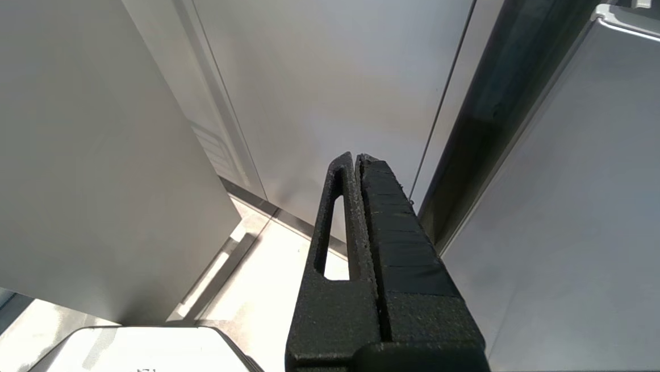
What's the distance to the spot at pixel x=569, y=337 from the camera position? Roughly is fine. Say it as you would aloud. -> Three hundred seventy-four millimetres.
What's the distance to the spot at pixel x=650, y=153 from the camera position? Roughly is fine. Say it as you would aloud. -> One hundred ninety-one millimetres.
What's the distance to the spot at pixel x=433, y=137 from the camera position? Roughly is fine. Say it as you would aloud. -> Three hundred ninety-seven millimetres.
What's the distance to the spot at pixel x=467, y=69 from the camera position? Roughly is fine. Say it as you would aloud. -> Three hundred ten millimetres.
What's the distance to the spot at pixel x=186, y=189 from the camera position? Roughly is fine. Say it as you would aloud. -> Six hundred sixteen millimetres.
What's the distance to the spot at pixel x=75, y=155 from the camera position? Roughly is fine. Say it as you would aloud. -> Four hundred five millimetres.
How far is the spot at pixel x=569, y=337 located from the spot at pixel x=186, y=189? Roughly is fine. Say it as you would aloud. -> Five hundred seventy-five millimetres.
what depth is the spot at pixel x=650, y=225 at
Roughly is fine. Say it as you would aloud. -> Two hundred twenty-four millimetres.
